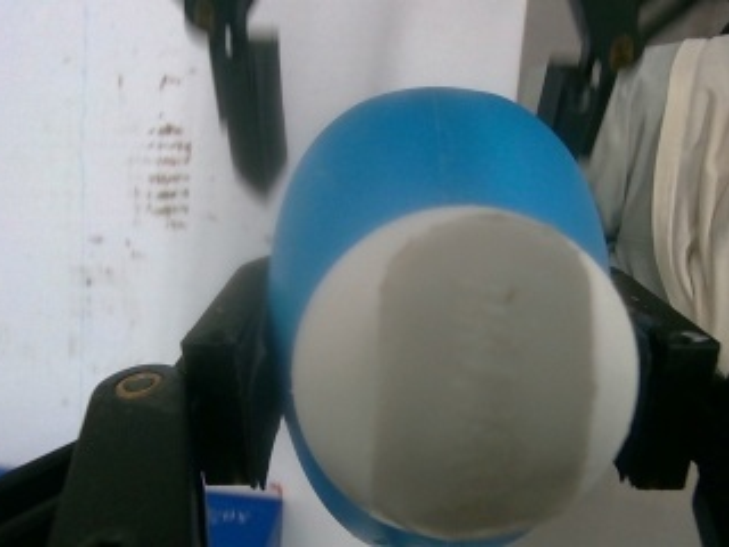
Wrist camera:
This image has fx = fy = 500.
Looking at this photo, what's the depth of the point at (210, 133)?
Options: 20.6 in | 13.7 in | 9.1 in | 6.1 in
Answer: 13.7 in
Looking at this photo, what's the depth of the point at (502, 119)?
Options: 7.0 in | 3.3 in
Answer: 3.3 in
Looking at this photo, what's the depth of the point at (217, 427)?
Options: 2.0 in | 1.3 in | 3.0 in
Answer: 3.0 in
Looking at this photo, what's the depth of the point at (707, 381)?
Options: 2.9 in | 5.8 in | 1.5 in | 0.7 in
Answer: 2.9 in
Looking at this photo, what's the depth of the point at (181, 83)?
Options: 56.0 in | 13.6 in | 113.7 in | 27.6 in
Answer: 13.6 in
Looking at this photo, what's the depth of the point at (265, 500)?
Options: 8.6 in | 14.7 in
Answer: 14.7 in
